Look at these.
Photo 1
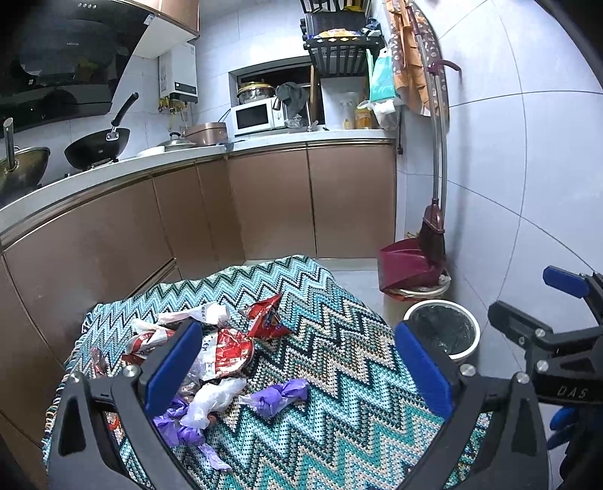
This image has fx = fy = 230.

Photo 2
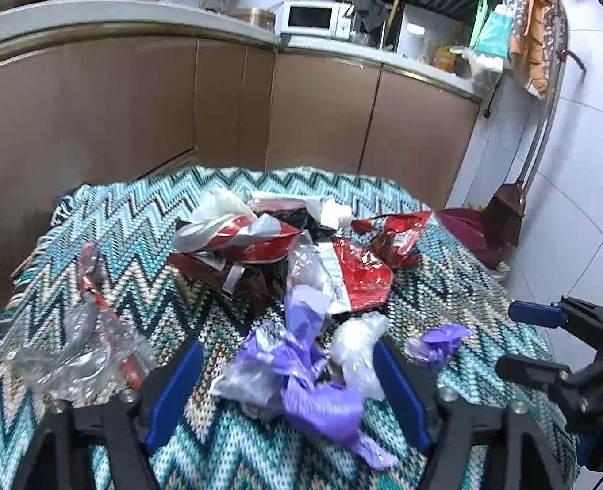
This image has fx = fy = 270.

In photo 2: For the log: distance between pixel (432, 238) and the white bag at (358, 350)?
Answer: approx. 26.0 cm
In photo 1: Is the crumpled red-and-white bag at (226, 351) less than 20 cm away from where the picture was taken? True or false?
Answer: false
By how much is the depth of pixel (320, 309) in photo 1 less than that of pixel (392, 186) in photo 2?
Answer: 10.5 cm
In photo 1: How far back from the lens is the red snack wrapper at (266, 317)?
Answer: approx. 32.0 cm
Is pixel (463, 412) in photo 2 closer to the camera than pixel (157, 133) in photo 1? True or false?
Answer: true
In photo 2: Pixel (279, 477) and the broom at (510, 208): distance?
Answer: approx. 85.9 cm
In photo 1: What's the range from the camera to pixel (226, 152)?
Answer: approx. 114.4 cm
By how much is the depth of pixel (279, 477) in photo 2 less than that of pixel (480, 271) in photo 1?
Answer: 44.6 cm
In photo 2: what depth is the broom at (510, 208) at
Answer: approx. 63.3 cm
